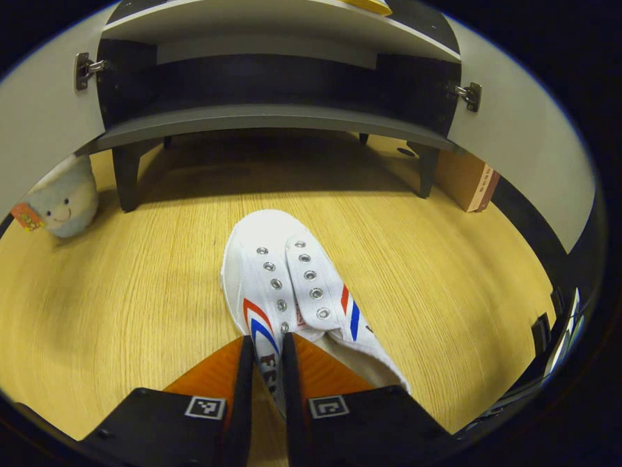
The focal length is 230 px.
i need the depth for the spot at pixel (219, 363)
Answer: 9.5 cm
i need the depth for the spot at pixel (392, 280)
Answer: 21.9 cm
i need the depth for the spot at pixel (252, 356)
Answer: 11.1 cm
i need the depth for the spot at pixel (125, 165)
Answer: 18.7 cm
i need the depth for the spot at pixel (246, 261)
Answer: 17.2 cm
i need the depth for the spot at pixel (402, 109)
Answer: 34.0 cm
